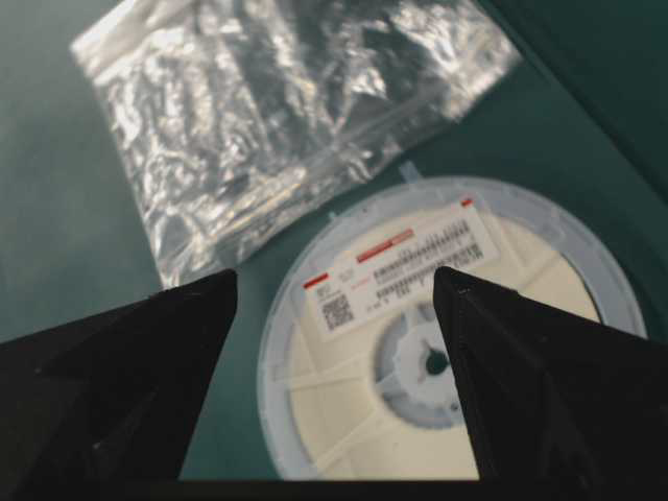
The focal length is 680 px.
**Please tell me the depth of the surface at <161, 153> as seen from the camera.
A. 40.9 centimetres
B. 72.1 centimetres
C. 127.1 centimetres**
A

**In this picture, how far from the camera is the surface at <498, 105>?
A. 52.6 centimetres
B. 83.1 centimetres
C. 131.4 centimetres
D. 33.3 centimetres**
D

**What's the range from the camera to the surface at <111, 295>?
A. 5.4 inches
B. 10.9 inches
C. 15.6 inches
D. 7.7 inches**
C

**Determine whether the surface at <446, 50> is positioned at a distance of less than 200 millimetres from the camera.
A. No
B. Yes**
A

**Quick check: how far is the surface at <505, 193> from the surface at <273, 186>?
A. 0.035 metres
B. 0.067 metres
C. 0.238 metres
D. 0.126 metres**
D

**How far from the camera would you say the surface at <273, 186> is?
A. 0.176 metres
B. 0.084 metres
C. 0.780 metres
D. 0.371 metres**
D

